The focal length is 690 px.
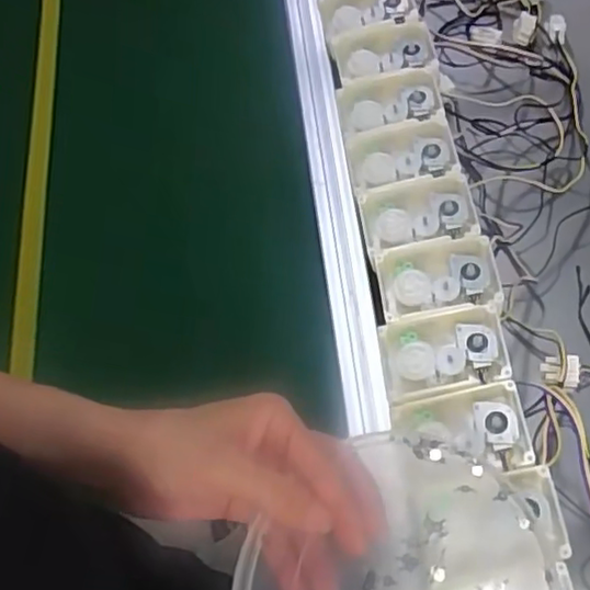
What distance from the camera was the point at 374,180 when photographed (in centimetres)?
47.8

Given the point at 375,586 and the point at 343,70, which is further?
the point at 343,70

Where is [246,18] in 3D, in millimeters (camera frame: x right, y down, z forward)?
(-92, -558, 1408)

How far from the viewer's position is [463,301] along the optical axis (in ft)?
1.404

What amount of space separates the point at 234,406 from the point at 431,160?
22.9 centimetres

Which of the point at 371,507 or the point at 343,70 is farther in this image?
the point at 343,70

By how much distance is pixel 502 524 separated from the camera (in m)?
0.362

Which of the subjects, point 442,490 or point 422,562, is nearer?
point 422,562

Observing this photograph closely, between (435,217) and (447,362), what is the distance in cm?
10.5

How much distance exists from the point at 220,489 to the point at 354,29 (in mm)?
367

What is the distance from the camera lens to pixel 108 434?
1.134 feet

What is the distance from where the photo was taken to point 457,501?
0.373m

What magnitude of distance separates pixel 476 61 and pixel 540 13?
0.103 m

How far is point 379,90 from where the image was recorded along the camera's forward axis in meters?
0.511

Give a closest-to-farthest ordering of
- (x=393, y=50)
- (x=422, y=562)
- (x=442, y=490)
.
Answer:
(x=422, y=562) → (x=442, y=490) → (x=393, y=50)

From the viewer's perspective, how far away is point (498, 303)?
1.375 feet

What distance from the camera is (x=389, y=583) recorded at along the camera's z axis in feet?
1.098

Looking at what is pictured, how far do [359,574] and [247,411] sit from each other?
0.317 feet

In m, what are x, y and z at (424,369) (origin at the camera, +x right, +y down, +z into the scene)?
(0.080, 0.046, 0.414)

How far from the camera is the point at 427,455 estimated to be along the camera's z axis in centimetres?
35.3

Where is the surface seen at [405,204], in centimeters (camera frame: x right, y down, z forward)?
(7.8, -6.3, 47.2)

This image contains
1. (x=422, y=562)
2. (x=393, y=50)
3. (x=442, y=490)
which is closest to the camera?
(x=422, y=562)
